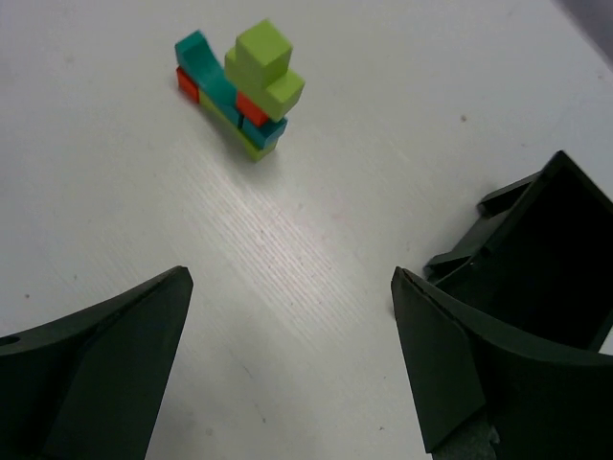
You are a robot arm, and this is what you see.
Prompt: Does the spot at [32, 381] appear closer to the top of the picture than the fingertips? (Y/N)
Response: N

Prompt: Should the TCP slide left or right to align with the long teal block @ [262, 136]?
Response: left

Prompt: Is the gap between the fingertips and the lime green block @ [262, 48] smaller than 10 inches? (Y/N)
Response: Y

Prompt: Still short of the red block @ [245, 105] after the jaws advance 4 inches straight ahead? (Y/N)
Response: Y

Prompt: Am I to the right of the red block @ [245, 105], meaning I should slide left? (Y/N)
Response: Y

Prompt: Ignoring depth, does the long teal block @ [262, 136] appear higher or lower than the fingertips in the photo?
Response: higher

